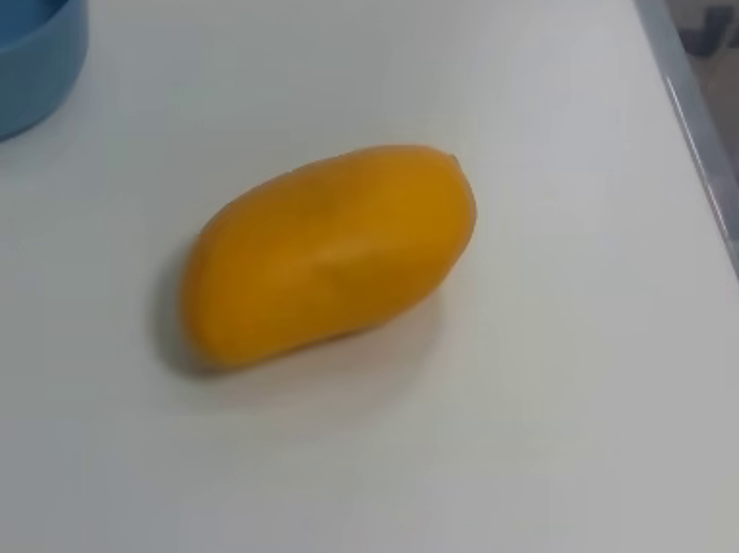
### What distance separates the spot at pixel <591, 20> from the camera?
The camera is 22.0 in from the spot at pixel <591, 20>.

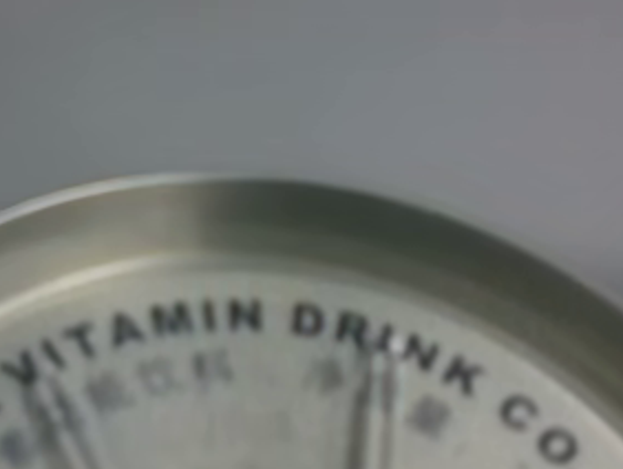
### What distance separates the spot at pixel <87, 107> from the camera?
The camera is 8.4 in from the spot at pixel <87, 107>.

